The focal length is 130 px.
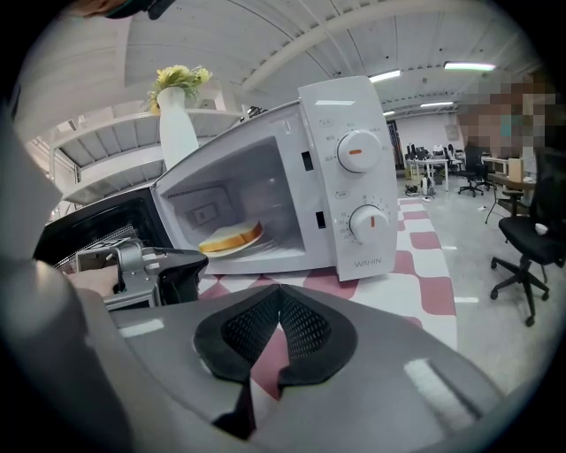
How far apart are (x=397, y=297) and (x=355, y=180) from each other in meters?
0.153

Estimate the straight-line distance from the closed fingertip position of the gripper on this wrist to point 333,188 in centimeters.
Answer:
10.7

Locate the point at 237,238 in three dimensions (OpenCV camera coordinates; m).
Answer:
(-0.089, 0.037, 0.257)

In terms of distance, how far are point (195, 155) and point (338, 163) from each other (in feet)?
0.691

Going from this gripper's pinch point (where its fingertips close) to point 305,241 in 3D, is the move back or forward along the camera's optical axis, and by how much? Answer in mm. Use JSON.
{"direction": "forward", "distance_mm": 84}

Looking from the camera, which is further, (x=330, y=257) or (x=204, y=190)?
(x=204, y=190)

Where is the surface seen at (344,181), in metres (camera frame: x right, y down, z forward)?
(0.063, -0.038, 0.125)

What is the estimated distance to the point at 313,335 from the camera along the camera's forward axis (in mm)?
62

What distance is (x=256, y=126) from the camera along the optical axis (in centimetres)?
15.0

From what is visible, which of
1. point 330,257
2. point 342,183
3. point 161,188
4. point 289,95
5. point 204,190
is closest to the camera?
point 342,183

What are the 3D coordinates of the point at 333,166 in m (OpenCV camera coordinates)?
(0.051, -0.052, 0.123)

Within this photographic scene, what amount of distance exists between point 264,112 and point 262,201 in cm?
33.4

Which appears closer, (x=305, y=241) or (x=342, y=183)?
(x=342, y=183)

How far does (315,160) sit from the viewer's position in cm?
14.4

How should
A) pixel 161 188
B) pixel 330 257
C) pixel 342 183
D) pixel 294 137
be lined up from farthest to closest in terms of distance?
pixel 161 188 > pixel 330 257 > pixel 294 137 > pixel 342 183

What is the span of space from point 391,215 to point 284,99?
3722 millimetres

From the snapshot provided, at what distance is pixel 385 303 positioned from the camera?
123 millimetres

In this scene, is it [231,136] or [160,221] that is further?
[160,221]

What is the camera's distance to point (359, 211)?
12.6cm

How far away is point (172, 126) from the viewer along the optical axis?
0.221m

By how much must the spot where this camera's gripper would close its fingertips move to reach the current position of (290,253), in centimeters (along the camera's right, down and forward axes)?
(2.1, 0.2, 10.7)

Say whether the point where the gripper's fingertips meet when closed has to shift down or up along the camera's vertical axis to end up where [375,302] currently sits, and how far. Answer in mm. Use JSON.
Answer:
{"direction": "down", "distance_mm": 49}

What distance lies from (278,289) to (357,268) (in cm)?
11.3

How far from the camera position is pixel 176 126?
8.82 inches

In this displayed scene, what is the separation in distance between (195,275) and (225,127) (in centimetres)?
196.6

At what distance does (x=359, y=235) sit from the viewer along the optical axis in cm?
12.9

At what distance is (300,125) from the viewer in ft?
0.460
